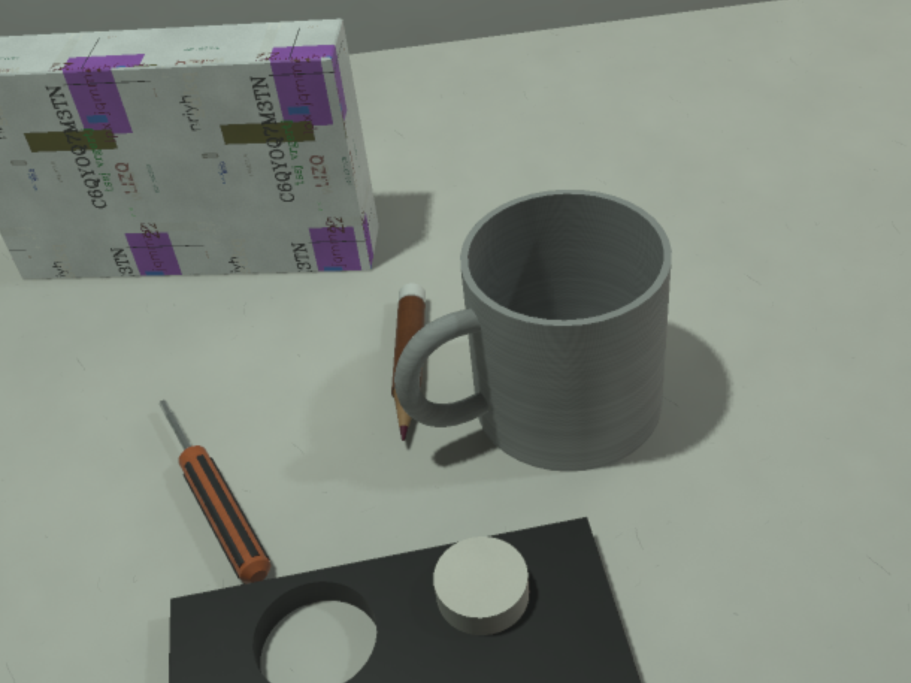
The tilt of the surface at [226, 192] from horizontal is 90 degrees.
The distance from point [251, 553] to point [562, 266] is 182 mm.
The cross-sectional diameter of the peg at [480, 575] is 34 mm.
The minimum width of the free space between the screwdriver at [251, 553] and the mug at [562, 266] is 78 mm.
